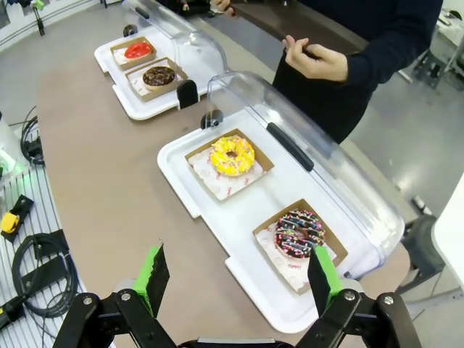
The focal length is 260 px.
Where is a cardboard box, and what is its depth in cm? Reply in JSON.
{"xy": [330, 241], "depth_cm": 47.7}
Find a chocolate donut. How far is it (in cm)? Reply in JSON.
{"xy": [156, 76], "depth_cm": 68.0}
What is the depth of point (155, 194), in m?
0.53
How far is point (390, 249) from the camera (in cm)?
30.8
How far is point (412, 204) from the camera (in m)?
1.61
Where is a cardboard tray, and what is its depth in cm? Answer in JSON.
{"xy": [167, 88], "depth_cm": 66.6}
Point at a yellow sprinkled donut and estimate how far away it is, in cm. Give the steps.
Position in the image: (233, 154)
Edge pixels: (210, 155), (254, 155)
Span in pixels = 254 - 210 = 44 px
True span ~ 9.2 cm
Depth = focal length * true span / span in pixels = 260 * 9.2 / 44 = 54.4 cm
